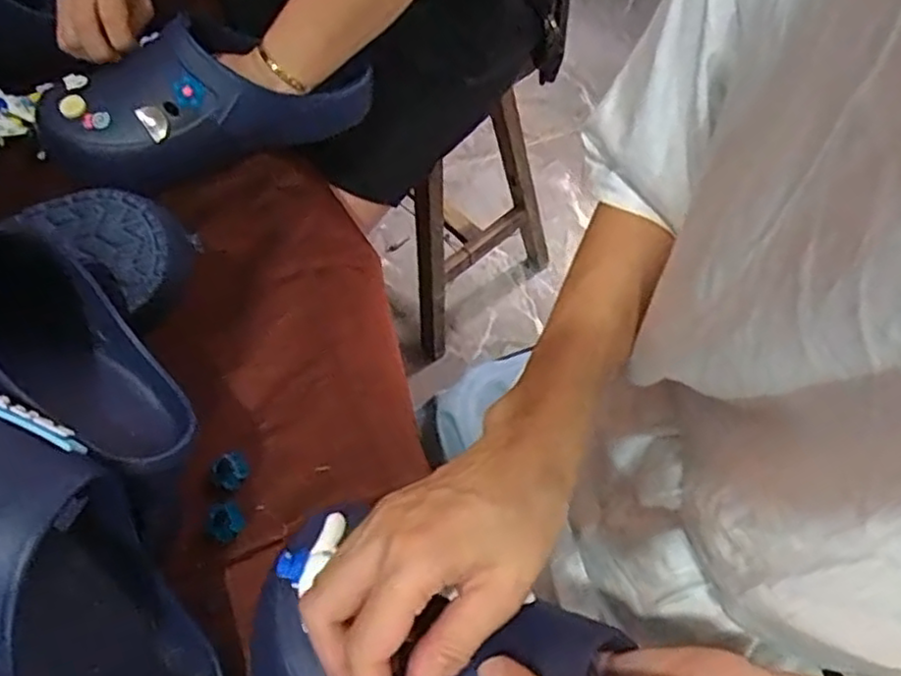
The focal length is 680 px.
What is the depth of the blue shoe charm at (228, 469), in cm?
44.8
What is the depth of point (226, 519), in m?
0.43
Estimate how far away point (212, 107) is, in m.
0.53
